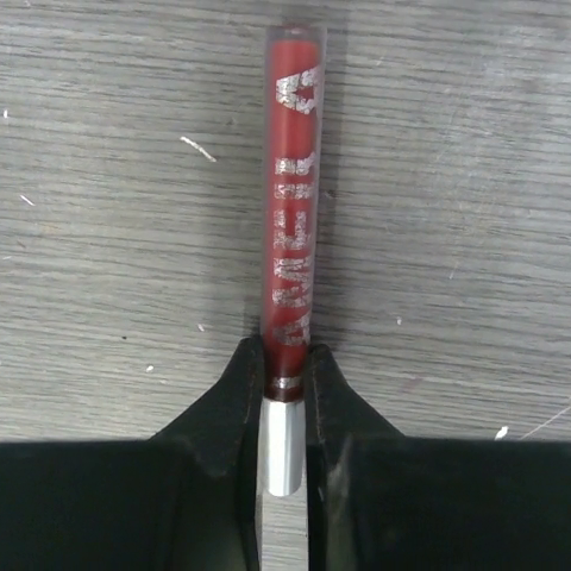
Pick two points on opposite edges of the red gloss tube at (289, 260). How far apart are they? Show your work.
Physical size ≈ 1.2 cm
Edges: (264, 259), (313, 261)
Apparent size = √((313 - 264)² + (261 - 259)²) = 49 px
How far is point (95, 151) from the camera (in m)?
0.126
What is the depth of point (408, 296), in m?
0.140
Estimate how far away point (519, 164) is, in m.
0.121
